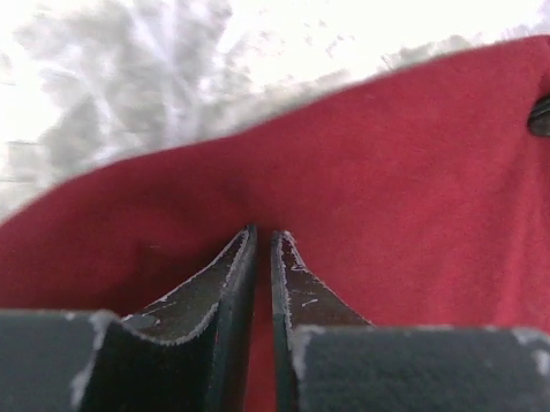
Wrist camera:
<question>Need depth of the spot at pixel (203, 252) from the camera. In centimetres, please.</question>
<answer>Approx. 15.1 cm</answer>
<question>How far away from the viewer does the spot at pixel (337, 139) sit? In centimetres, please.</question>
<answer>Approx. 16.5 cm</answer>
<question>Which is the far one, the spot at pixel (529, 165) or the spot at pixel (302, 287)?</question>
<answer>The spot at pixel (529, 165)</answer>
